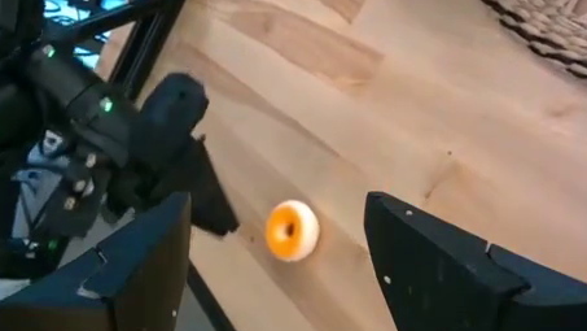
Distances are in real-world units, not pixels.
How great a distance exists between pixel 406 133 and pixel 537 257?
0.373 ft

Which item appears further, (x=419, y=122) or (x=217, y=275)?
(x=217, y=275)

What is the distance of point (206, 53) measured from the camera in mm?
497

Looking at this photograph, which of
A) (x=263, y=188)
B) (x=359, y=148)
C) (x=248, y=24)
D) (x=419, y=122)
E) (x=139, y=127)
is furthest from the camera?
(x=248, y=24)

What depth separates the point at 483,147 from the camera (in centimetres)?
28.7

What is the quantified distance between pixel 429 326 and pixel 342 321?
0.844 ft

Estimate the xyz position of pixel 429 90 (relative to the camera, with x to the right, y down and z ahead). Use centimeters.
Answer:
(9.8, -5.5, 31.6)

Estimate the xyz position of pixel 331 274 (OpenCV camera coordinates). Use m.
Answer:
(0.028, 0.085, 0.341)

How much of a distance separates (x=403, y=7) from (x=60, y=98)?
27.2cm

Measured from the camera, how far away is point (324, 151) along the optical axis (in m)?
0.364

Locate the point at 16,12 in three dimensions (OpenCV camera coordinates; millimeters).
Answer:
(-188, -104, 261)

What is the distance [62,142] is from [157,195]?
7.9 centimetres

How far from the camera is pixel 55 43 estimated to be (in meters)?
0.294

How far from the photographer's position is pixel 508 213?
27.2 centimetres

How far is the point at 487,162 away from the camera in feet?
0.930

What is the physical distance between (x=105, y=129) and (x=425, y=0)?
0.850ft

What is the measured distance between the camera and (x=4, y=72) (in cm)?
27.0

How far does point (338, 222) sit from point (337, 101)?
0.102m

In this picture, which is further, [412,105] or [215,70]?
[215,70]

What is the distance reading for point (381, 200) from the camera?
10.7cm

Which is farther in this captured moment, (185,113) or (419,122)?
(419,122)

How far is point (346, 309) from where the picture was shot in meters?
0.327

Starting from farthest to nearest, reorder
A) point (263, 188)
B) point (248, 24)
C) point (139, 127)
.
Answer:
point (248, 24)
point (263, 188)
point (139, 127)
